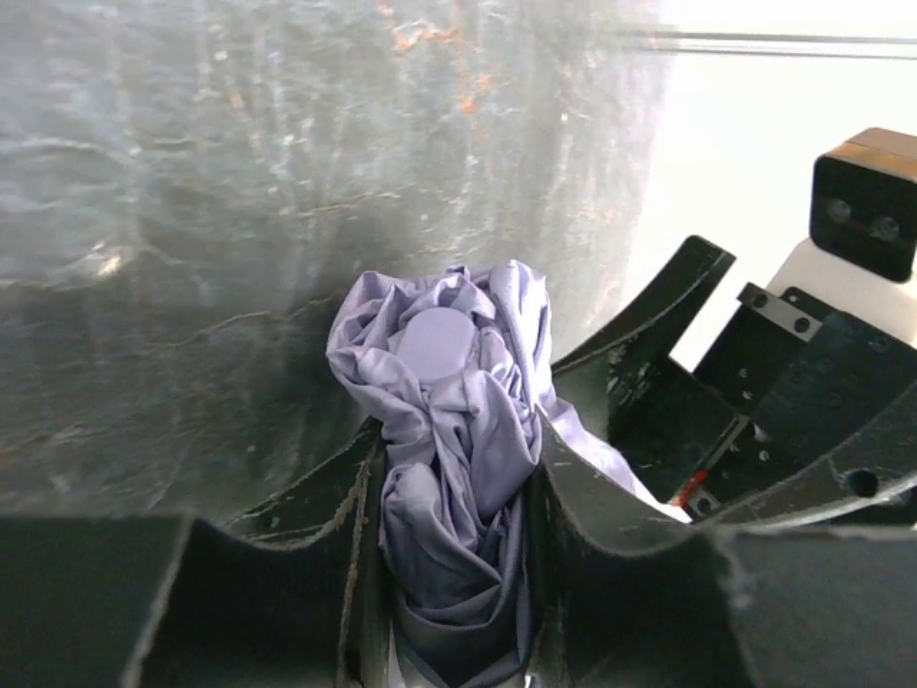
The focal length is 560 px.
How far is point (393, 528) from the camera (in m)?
0.10
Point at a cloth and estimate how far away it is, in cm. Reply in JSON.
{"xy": [456, 386], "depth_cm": 10.8}
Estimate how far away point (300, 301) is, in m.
0.13
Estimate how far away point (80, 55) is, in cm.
7.8
